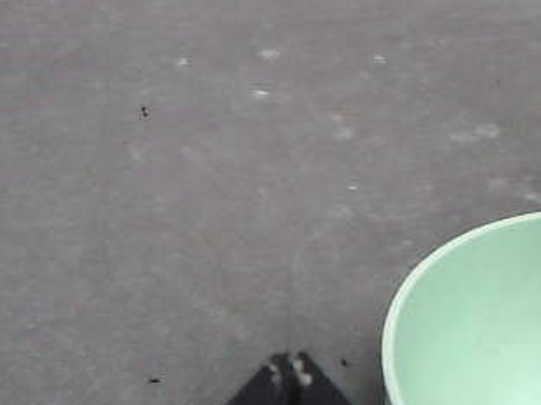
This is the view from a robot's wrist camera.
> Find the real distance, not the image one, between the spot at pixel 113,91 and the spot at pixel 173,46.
0.093 m
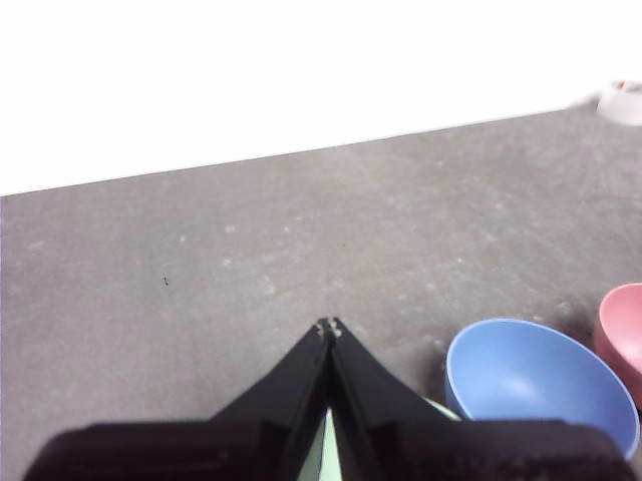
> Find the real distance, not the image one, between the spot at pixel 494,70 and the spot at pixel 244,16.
0.498 m
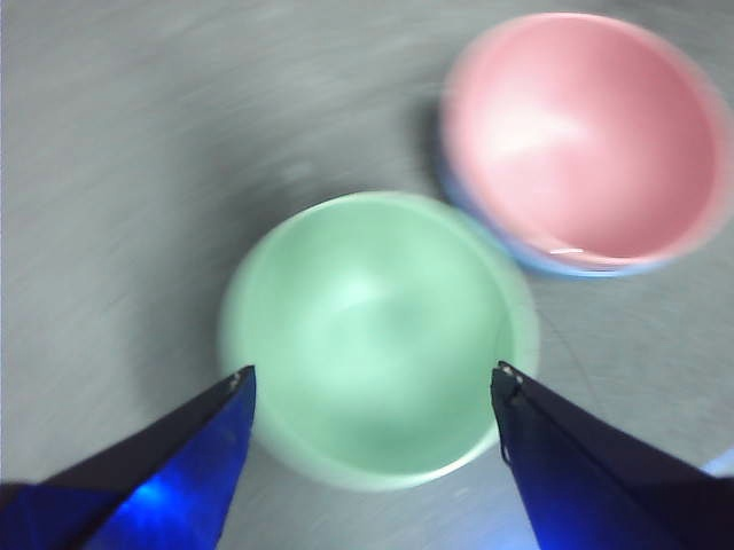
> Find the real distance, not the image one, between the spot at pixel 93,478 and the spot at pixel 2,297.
0.349 m
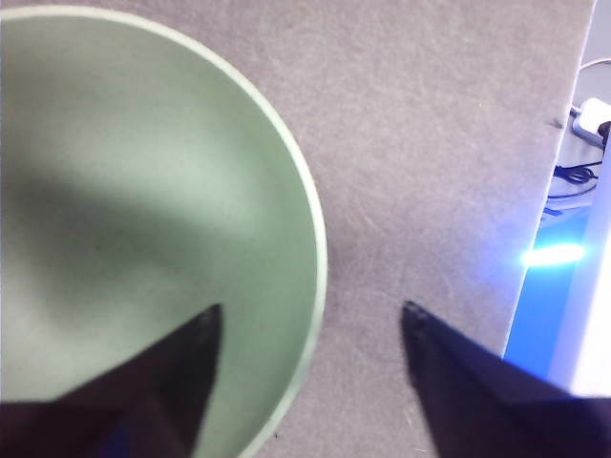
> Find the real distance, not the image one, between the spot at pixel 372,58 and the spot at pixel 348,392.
0.221 m
